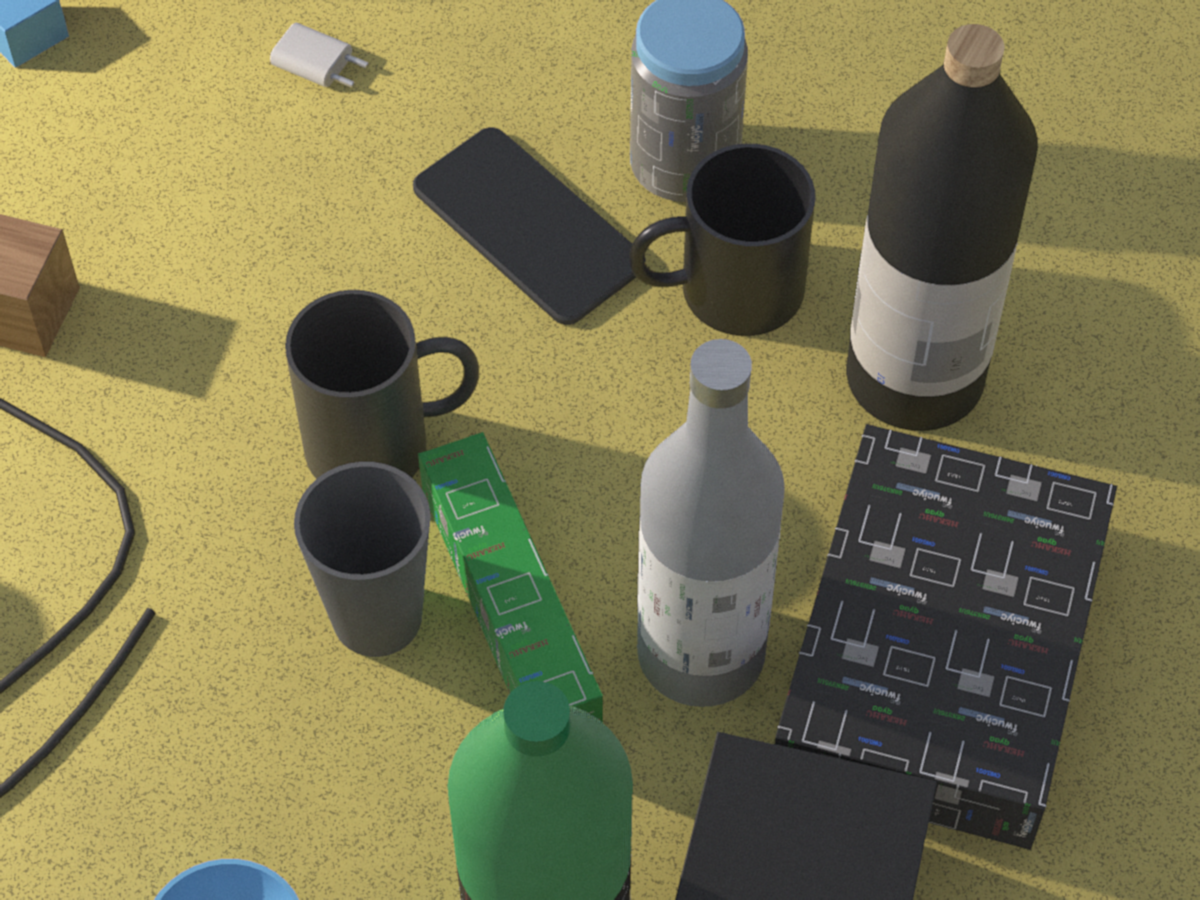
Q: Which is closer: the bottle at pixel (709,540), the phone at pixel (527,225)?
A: The bottle.
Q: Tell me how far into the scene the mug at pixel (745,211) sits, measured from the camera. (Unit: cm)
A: 166cm.
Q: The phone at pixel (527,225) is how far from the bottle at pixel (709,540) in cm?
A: 40cm.
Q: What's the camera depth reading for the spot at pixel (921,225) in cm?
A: 144cm.
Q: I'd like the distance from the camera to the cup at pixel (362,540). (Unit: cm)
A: 152cm.
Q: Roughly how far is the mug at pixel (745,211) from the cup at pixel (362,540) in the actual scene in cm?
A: 34cm.
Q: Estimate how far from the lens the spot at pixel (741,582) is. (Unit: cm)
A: 139cm.
